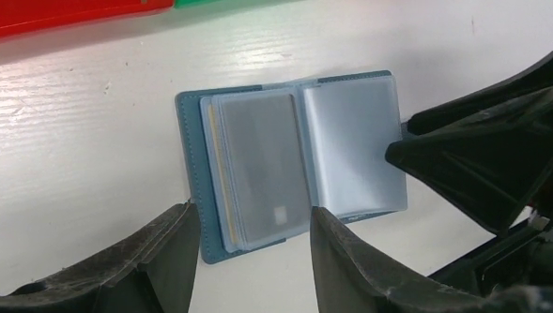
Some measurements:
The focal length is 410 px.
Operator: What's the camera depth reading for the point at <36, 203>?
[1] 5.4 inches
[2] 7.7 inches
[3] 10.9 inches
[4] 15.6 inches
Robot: 2
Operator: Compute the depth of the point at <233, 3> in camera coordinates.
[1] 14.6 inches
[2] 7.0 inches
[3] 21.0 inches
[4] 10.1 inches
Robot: 4
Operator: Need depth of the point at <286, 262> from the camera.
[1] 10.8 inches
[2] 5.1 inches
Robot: 1
